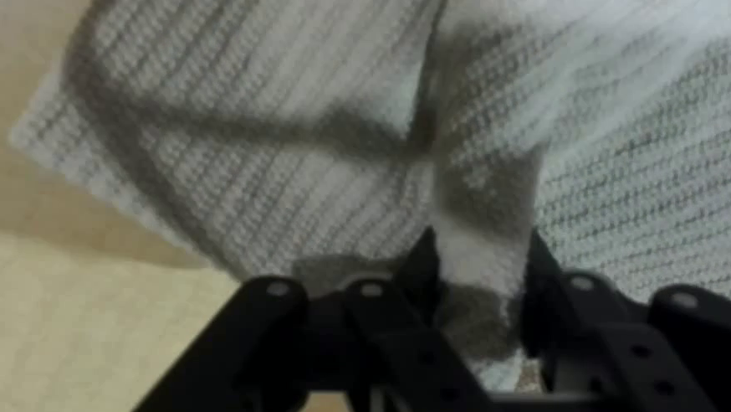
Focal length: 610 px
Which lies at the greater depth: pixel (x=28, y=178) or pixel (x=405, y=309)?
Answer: pixel (x=28, y=178)
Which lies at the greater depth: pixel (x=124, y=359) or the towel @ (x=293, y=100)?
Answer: pixel (x=124, y=359)
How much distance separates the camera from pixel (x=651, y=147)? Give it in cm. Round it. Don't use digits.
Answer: seventeen centimetres
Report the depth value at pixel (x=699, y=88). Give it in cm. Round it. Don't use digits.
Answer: sixteen centimetres
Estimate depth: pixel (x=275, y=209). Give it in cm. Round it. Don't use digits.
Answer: fifteen centimetres
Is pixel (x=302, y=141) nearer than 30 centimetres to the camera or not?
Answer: yep
